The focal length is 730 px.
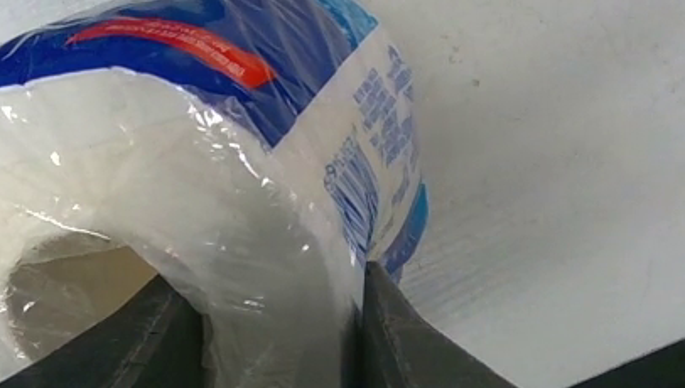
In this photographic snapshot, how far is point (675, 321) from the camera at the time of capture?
0.260m

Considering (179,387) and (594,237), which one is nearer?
(179,387)

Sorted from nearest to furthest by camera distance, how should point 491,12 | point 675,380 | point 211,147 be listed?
point 211,147 < point 491,12 < point 675,380

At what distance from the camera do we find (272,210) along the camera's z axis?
0.108m

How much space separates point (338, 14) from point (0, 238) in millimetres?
92

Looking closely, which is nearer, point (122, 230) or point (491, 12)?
point (122, 230)

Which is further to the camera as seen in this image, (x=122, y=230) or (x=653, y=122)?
(x=653, y=122)

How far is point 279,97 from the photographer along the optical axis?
118 mm

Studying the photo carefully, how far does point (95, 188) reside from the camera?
0.110m

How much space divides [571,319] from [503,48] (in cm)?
9.7

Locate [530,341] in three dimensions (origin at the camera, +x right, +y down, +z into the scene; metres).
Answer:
(0.065, 0.052, 0.259)

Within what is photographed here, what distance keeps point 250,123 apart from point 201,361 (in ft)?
0.159

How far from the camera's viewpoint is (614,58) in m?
0.245

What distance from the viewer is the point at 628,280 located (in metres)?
0.257

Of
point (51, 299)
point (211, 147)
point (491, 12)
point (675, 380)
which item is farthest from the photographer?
point (675, 380)

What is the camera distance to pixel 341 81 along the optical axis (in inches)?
5.69

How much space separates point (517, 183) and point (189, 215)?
0.536 ft

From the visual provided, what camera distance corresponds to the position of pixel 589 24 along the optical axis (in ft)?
0.799

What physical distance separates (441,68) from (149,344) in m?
0.170

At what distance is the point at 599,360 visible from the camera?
0.856 ft

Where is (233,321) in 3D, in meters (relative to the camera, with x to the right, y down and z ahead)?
(-0.018, 0.020, 0.117)

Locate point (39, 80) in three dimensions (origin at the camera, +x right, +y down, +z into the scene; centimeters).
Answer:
(-4.5, -1.7, 10.6)

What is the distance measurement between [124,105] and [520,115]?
169 mm
